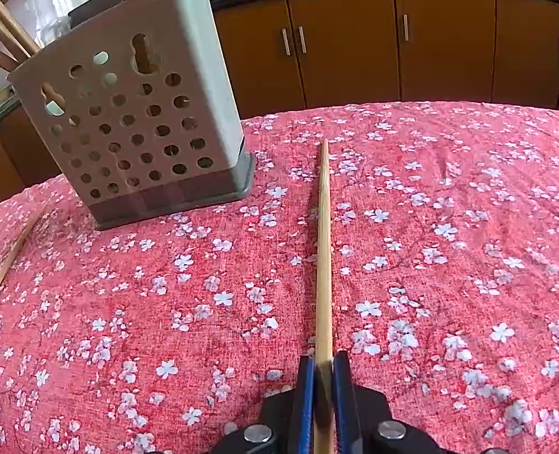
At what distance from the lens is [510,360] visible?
0.344ft

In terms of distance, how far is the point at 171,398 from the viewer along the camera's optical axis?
0.422ft

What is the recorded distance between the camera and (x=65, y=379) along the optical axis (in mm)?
147

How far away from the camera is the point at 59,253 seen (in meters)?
0.24

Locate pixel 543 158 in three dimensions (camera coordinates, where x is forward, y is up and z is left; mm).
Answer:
(204, 62, -198)

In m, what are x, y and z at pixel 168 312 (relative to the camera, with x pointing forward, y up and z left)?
(0.166, -0.042, 0.058)

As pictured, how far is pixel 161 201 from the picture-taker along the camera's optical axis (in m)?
0.23

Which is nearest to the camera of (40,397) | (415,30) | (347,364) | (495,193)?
(347,364)

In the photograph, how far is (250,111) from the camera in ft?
4.43

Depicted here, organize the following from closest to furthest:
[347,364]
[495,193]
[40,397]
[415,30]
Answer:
[347,364], [40,397], [495,193], [415,30]

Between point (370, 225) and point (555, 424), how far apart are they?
0.14 metres

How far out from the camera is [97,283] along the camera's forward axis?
0.20 metres

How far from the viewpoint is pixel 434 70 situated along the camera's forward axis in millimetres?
1178

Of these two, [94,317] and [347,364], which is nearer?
[347,364]

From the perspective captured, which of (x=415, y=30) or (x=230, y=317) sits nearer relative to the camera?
(x=230, y=317)

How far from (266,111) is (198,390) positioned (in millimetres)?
1334

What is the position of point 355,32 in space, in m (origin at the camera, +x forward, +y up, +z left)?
(1.112, 0.735, -0.251)

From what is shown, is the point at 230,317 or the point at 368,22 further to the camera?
the point at 368,22

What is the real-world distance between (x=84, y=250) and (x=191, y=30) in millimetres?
173

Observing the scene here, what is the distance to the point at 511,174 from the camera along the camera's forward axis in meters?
0.20

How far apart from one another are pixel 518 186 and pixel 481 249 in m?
0.07

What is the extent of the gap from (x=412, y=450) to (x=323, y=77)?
53.18 inches

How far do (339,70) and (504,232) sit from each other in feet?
4.03
